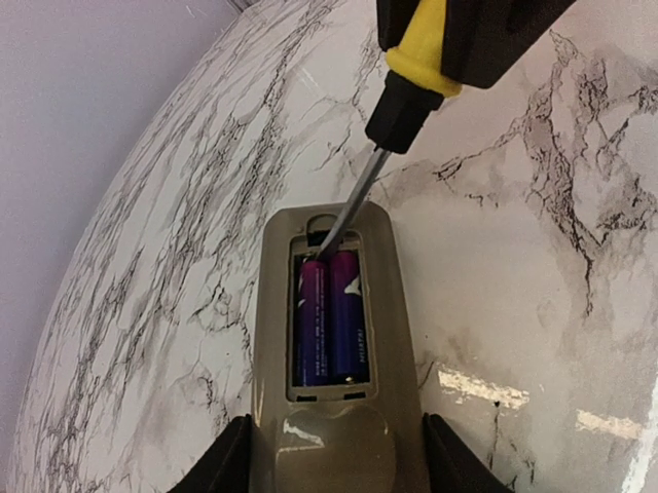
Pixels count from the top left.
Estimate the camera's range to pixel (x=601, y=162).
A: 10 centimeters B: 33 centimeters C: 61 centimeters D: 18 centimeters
A
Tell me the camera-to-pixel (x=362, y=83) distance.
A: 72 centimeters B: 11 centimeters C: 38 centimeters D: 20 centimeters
D
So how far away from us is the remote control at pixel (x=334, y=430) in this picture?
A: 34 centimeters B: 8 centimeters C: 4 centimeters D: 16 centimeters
B
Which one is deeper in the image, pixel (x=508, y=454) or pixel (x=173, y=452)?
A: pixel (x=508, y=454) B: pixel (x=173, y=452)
B
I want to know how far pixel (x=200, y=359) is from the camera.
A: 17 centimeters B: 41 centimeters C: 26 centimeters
A
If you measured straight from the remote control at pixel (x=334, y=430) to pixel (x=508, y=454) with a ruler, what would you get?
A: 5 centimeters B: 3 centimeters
A
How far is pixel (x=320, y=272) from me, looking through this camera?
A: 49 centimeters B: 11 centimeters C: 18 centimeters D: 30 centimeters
B
